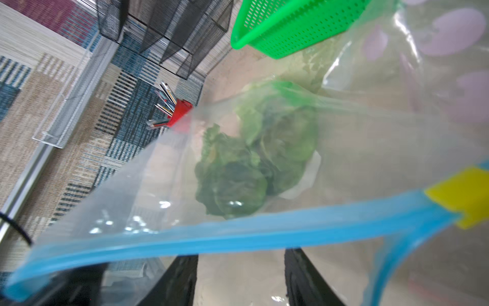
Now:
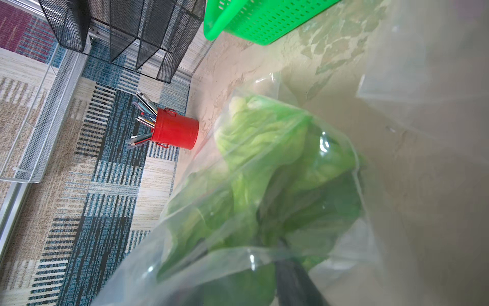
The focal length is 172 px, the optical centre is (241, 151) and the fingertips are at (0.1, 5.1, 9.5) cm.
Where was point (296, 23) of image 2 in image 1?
[303, 45]
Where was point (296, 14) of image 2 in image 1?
[306, 38]
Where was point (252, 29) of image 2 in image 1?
[269, 45]
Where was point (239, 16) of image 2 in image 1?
[264, 34]
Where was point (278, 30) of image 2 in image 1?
[290, 48]
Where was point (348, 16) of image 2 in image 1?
[336, 48]
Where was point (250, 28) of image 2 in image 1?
[268, 44]
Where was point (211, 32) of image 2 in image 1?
[237, 43]
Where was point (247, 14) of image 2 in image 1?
[269, 33]
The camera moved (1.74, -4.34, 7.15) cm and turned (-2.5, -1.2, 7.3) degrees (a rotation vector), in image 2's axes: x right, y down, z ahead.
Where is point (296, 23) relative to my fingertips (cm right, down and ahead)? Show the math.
Same point in image 1: (303, 45)
Lens distortion: small
Corrected for the turn = (303, 45) rotated by (2.5, 1.2, -7.3) degrees = (294, 26)
Parallax in y = 26 - 23 = 3 px, too small to triangulate
Depth ≈ 22.4 cm
Right of the camera ≈ 7.1 cm
Down from the camera ≈ -15.6 cm
From the fingertips = (right, down, depth) - fingertips = (7.1, -15.6, 22.4) - (0.1, 5.1, 9.5) = (7.0, -20.7, 12.9) cm
Is that point where the fingertips would close? no
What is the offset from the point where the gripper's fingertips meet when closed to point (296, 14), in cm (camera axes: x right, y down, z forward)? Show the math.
Same point in image 1: (306, 38)
Lens distortion: small
Corrected for the turn = (306, 38) rotated by (2.5, 1.2, -7.3) degrees = (296, 18)
Parallax in y = 18 - 14 = 4 px, too small to triangulate
Depth ≈ 20.5 cm
Right of the camera ≈ 6.6 cm
Down from the camera ≈ -15.3 cm
From the fingertips = (right, down, depth) - fingertips = (6.6, -15.3, 20.5) - (0.1, 5.1, 9.5) = (6.5, -20.4, 11.0) cm
Is that point where the fingertips would close? no
